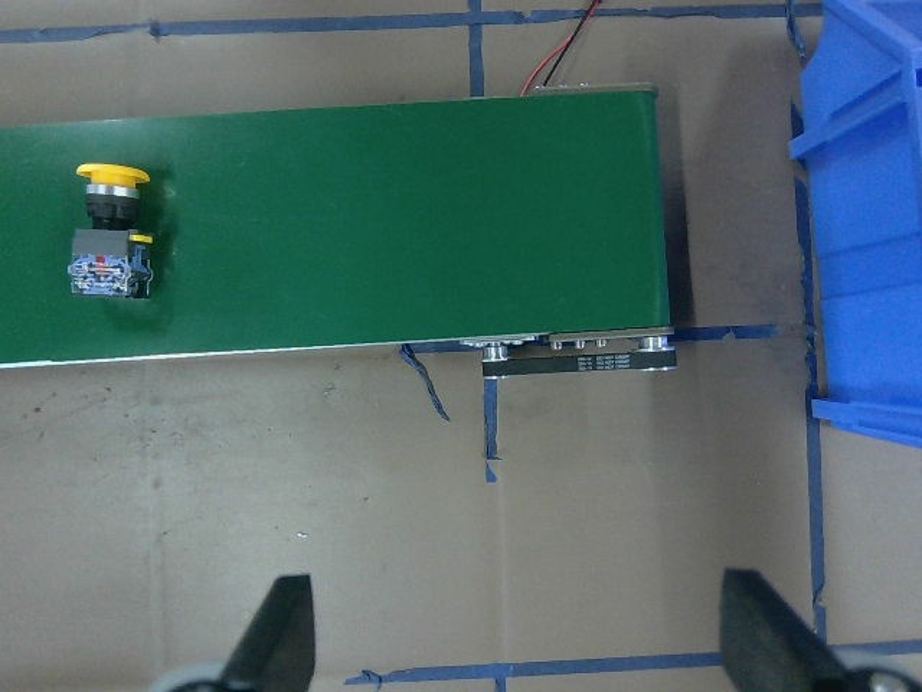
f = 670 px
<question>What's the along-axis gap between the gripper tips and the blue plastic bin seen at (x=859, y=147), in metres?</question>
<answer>0.283 m in the pointing direction.</answer>
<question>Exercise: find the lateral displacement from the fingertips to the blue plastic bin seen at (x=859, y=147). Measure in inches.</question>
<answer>From here, 9.4 in right.</answer>
